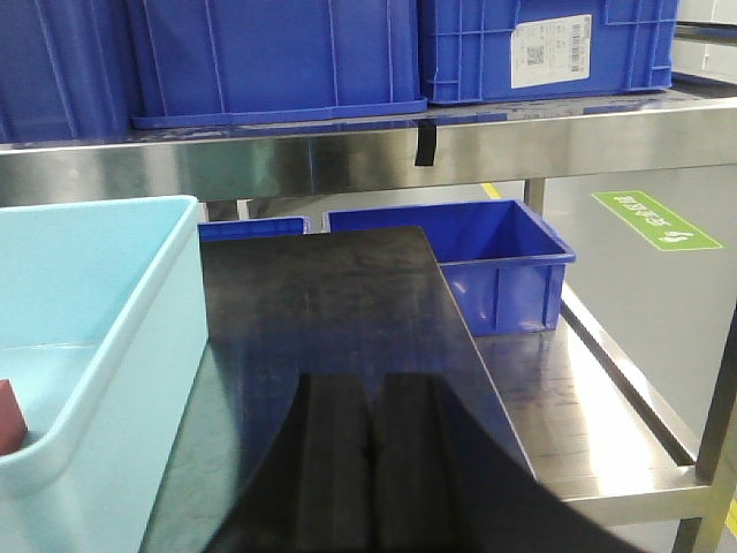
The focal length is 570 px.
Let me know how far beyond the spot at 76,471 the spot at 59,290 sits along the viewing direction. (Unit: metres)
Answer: 0.18 m
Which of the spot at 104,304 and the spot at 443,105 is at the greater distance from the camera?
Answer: The spot at 443,105
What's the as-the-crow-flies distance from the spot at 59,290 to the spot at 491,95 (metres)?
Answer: 0.55 m
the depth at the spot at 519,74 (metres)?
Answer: 0.73 m
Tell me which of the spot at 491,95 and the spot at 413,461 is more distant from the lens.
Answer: The spot at 491,95
